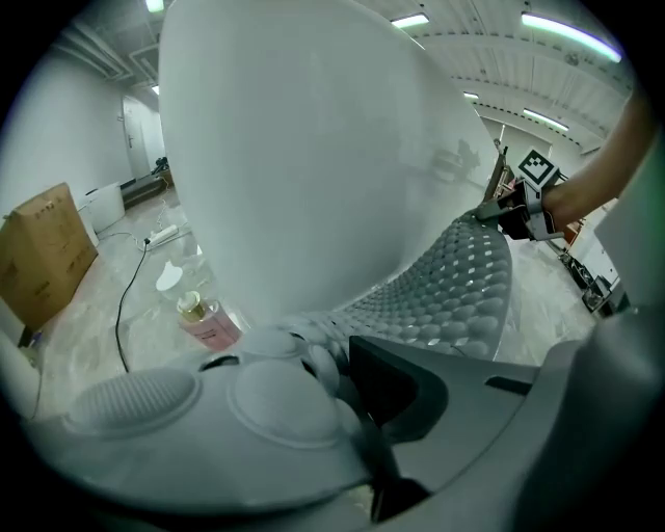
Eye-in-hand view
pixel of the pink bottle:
<209, 322>
